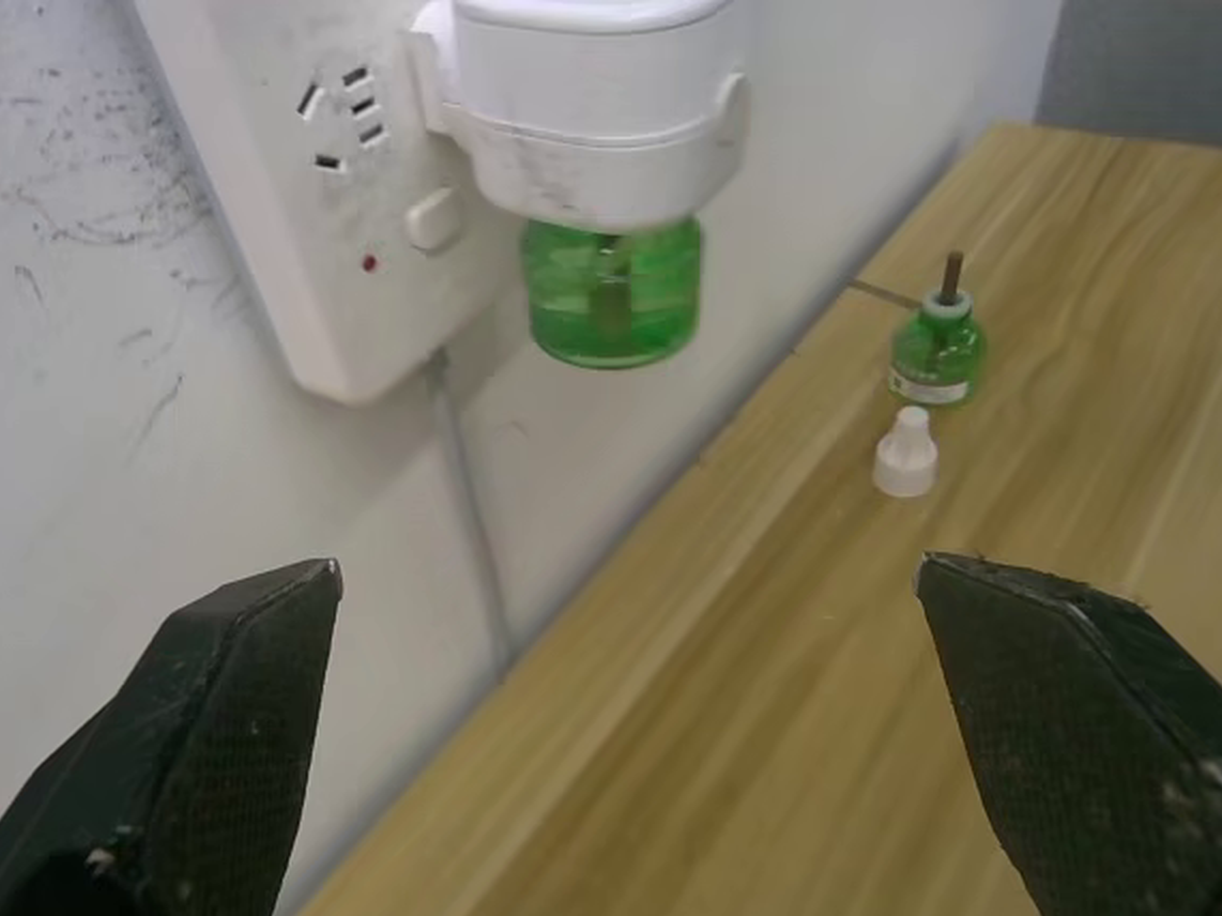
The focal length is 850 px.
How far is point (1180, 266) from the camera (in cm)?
45.5
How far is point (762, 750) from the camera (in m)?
0.330
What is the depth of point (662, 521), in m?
0.411
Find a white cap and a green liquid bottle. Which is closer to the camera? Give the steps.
White cap: pixel (906, 454), depth ≈ 38.0 cm
Green liquid bottle: pixel (611, 289), depth ≈ 18.6 cm
Comparison: 18.6 < 38.0
Closer: green liquid bottle
